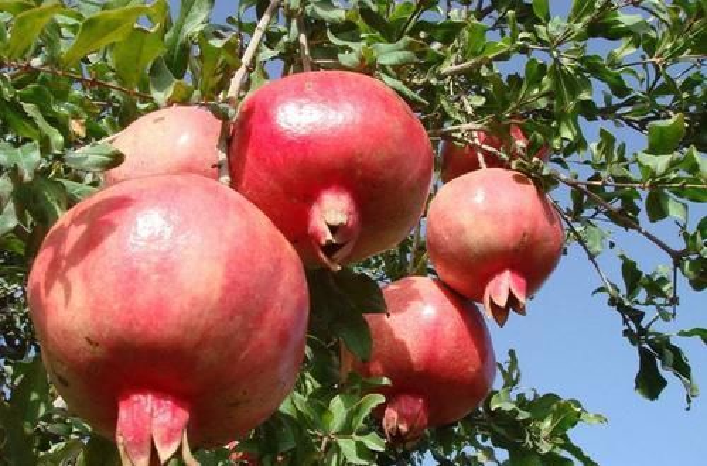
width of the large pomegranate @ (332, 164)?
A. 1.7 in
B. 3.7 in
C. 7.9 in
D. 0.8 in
B.
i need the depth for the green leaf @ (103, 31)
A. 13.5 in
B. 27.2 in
B.
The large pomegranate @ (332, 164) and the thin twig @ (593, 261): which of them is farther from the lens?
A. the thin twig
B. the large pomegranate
A.
